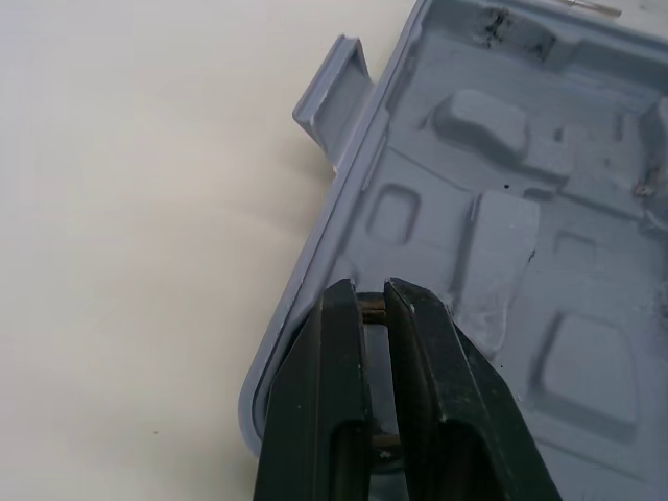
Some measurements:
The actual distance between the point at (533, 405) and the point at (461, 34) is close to 6.0 in.
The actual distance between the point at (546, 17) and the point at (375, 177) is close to 4.5 in.
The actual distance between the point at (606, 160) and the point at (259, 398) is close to 5.8 in.
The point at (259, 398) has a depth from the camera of 3.5 in.
